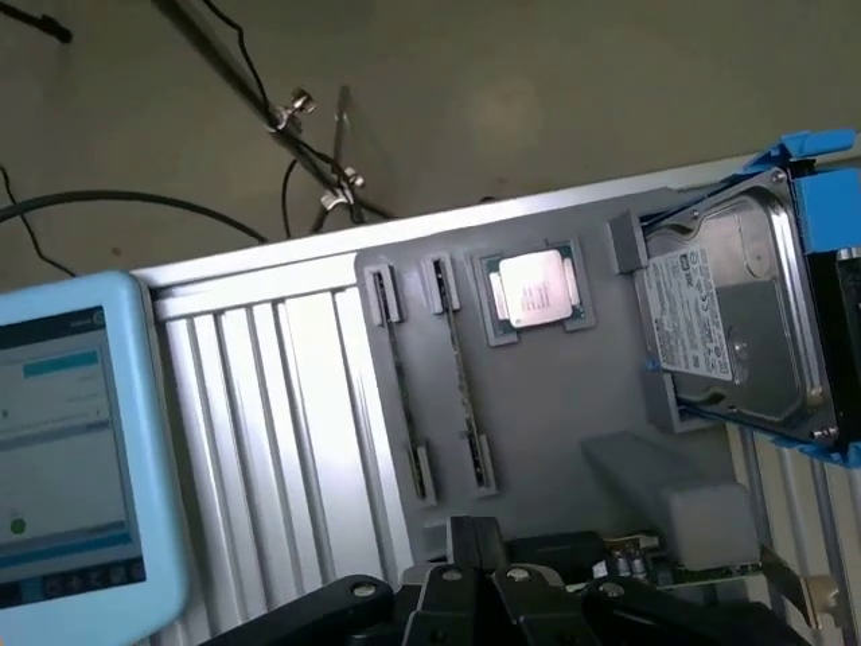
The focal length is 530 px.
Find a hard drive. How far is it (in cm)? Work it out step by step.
Location: (728, 308)
Opposite edges: (707, 200), (749, 425)
Apparent size = √((749 - 707)² + (425 - 200)²) = 229 px
Actual size ≈ 10.0 cm
Distance from the camera = focal length · actual size / apparent size = 530 · 10.0 / 229 = 23.1 cm
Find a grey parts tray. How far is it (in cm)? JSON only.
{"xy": [486, 440], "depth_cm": 31.2}
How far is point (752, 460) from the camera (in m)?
0.334
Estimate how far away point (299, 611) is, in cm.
9.2
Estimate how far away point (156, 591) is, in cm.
30.0
